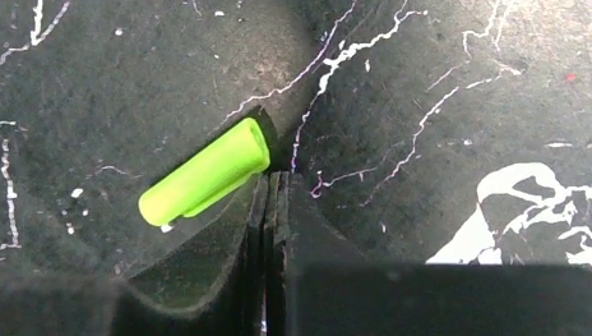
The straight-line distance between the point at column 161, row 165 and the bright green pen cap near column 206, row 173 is 1.8 cm.
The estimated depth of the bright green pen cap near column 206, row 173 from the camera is 15.2 cm.
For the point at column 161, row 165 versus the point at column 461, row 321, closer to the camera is the point at column 461, row 321.
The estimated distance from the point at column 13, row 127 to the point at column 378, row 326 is 16.2 cm.
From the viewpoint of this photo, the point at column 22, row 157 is 16.9 cm away.
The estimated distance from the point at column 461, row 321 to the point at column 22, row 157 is 16.6 cm.
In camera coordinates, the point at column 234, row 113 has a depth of 15.3 cm.
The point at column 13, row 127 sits 16.6 cm from the camera.
